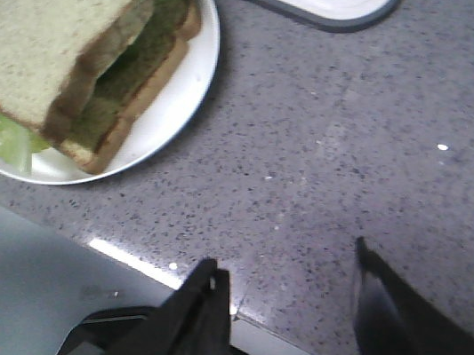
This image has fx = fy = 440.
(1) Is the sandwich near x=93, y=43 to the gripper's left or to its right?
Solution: Left
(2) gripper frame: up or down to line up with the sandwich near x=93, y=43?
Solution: Up
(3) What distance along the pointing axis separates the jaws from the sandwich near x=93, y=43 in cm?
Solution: 14.3 cm
